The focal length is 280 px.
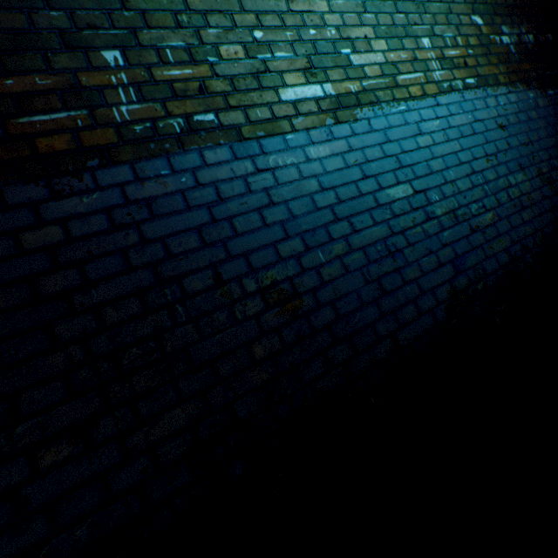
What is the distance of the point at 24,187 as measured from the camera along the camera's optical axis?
108 centimetres

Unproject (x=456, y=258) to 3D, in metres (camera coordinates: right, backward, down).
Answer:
(1.09, -1.72, -0.13)

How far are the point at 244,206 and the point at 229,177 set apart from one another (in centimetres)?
16

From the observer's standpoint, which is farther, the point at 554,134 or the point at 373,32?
the point at 554,134

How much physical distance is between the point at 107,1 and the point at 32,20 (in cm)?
34

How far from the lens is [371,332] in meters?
1.41

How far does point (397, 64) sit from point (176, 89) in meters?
1.56

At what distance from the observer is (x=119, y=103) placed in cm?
126

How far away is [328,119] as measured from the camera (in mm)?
1646

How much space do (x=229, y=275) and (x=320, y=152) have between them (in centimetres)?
89

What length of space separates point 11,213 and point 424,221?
2.00 m

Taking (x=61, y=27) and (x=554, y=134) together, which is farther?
(x=554, y=134)

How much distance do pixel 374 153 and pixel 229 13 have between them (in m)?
1.11

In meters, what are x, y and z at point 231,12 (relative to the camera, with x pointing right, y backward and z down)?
(-0.26, -1.54, -1.47)

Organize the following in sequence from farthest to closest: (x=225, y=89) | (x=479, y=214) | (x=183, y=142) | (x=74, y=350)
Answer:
1. (x=479, y=214)
2. (x=225, y=89)
3. (x=183, y=142)
4. (x=74, y=350)

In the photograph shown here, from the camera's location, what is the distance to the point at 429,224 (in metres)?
1.71

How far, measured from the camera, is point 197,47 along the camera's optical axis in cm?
144

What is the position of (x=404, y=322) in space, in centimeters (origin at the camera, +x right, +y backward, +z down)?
(66, -148, 23)

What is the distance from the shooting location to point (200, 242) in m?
1.24

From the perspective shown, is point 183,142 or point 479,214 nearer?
point 183,142

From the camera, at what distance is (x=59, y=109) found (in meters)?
1.17

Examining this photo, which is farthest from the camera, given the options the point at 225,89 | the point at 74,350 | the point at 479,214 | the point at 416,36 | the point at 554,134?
the point at 554,134

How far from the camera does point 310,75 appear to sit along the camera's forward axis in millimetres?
1669
